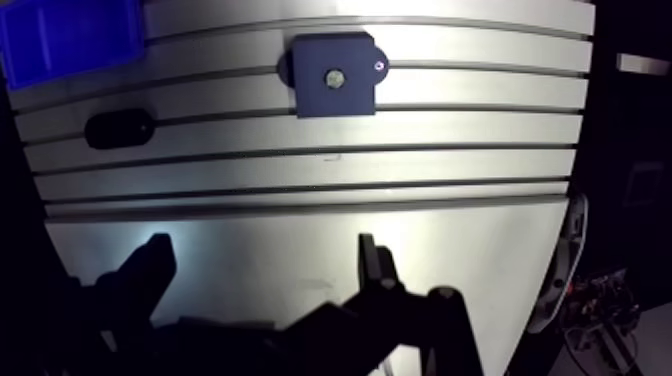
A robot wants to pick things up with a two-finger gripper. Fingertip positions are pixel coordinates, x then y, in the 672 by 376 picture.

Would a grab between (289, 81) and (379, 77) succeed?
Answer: Yes

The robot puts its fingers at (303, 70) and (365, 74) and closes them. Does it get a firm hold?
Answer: No

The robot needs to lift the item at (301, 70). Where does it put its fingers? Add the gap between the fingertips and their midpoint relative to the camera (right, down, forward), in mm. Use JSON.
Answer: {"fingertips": [[288, 74], [380, 71]], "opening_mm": 90, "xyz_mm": [2, -123, 361]}

